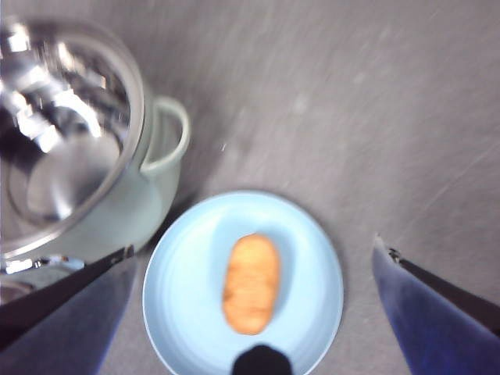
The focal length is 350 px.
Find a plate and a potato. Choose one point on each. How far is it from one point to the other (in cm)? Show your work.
Plate: pixel (193, 340), depth ≈ 35.6 cm
Potato: pixel (252, 276), depth ≈ 32.4 cm
Offset across the image ≈ 9.3 cm
Depth offset = 35.6 − 32.4 = 3.2 cm
Straight-line distance = √(offset across the image² + depth offset²) = √(9.3² + 3.2²) = 9.8 cm
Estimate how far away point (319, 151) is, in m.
0.432
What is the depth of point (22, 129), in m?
0.405
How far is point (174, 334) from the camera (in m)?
0.357
